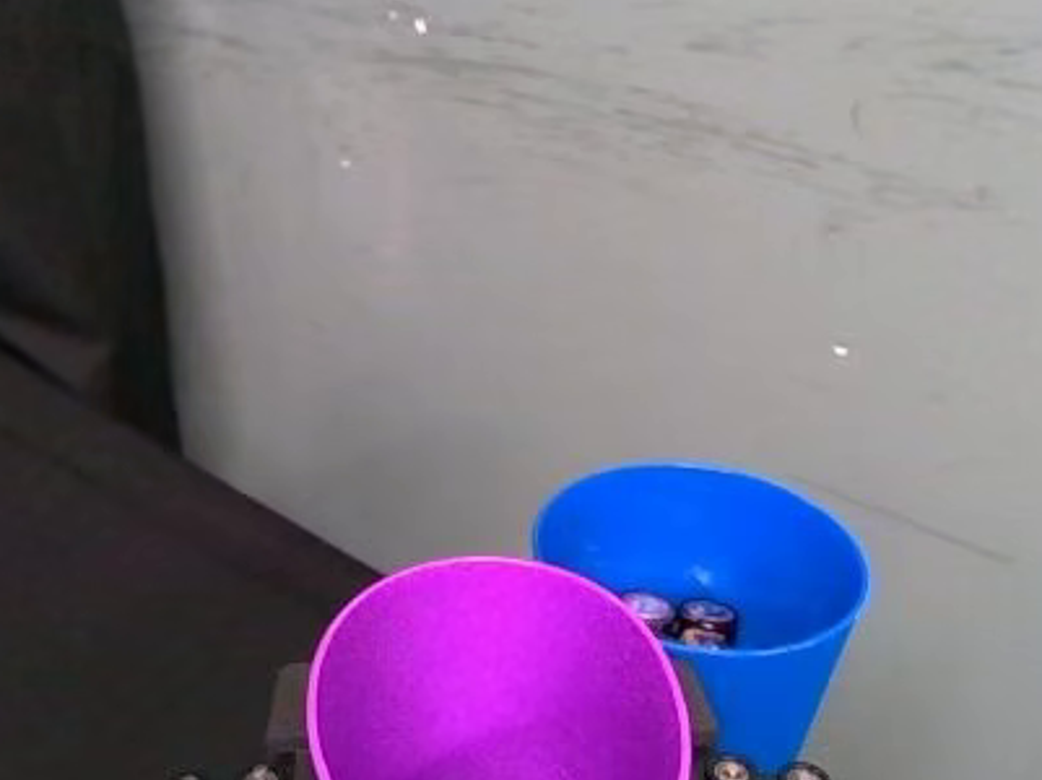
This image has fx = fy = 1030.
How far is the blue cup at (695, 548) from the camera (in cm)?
20.5
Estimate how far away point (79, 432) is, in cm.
57.9
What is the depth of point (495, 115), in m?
0.67
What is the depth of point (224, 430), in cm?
107.1
